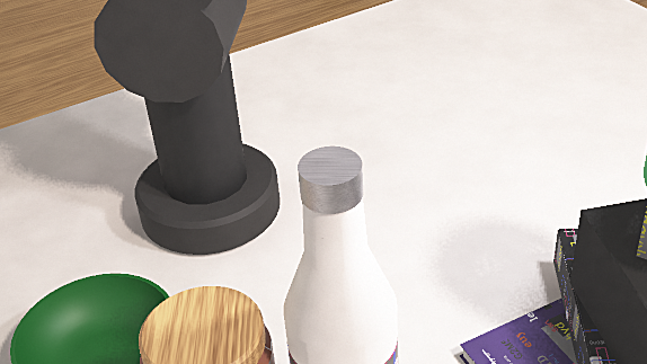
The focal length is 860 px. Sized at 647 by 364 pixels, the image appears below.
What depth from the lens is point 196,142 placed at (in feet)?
2.157

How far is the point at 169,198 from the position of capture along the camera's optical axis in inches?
27.68

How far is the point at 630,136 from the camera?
78.8cm

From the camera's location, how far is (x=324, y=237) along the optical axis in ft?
1.340

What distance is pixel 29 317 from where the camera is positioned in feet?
2.027

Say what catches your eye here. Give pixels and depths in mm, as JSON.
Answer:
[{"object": "bottle", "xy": [340, 311], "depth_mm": 427}]

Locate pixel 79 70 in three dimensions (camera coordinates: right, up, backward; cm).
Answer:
(-64.1, 29.4, -229.5)

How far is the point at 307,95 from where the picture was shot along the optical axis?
34.58 inches

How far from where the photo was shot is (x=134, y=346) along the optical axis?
2.045ft

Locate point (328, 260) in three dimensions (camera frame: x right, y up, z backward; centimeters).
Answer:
(0.3, -3.8, -41.6)

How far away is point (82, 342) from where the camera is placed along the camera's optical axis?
63.0cm

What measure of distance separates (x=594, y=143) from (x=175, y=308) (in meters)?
0.460

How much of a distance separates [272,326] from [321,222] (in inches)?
9.82
